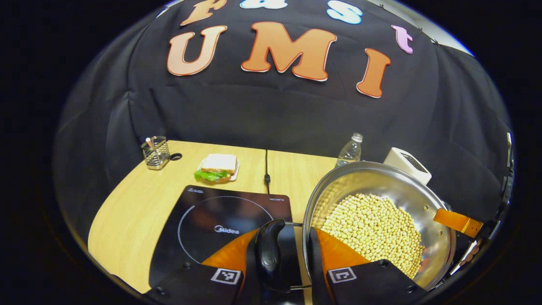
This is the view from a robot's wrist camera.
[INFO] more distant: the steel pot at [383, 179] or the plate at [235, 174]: the plate
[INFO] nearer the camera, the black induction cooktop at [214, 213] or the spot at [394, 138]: the black induction cooktop at [214, 213]
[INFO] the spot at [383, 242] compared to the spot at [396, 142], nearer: the spot at [383, 242]
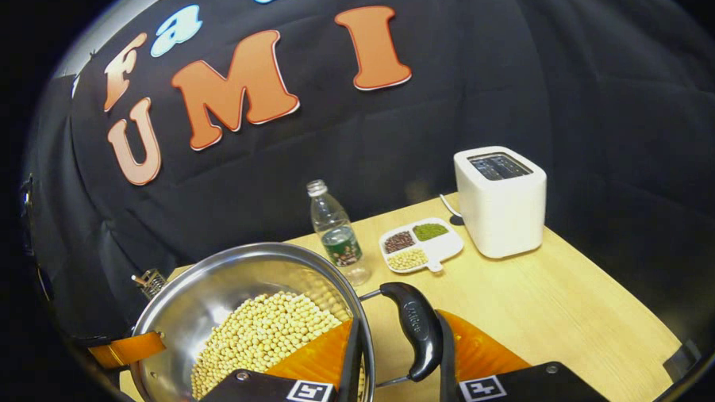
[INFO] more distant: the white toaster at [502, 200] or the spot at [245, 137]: the spot at [245, 137]
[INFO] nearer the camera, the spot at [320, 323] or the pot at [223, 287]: the spot at [320, 323]
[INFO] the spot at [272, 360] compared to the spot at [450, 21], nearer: the spot at [272, 360]
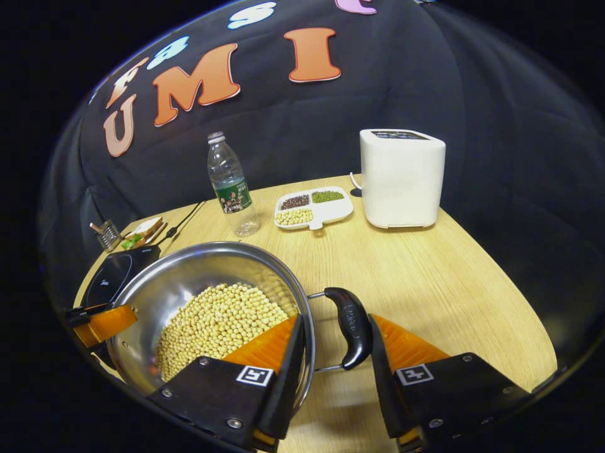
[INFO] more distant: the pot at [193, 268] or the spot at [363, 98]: the spot at [363, 98]
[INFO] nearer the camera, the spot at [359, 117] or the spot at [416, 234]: the spot at [416, 234]
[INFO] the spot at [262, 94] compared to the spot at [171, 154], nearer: the spot at [262, 94]
